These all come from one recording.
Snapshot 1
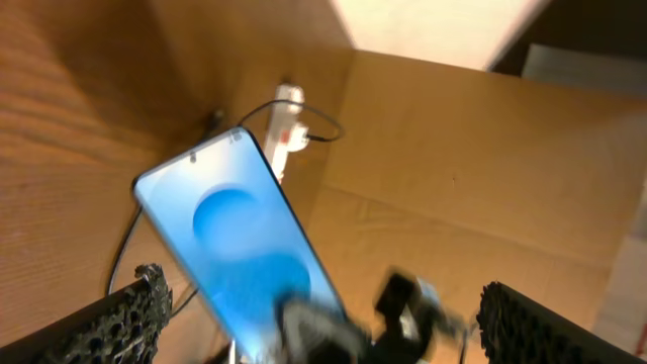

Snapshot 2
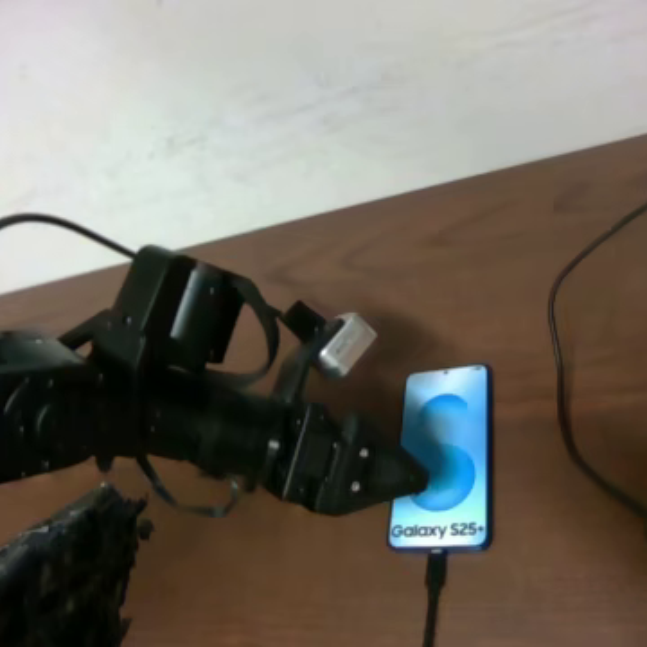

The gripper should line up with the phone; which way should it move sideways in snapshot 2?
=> right
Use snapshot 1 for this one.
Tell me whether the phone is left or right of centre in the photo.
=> left
